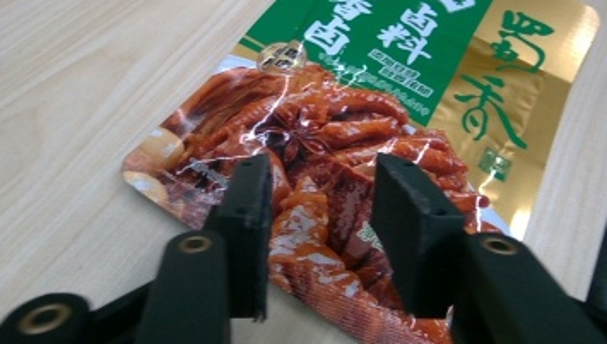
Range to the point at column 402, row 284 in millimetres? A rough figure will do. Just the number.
85

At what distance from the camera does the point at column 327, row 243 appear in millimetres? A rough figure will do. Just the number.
151

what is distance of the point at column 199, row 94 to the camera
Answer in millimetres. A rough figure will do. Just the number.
177

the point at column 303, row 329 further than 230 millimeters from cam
no

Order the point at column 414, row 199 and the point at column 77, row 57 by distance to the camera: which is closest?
point at column 414, row 199

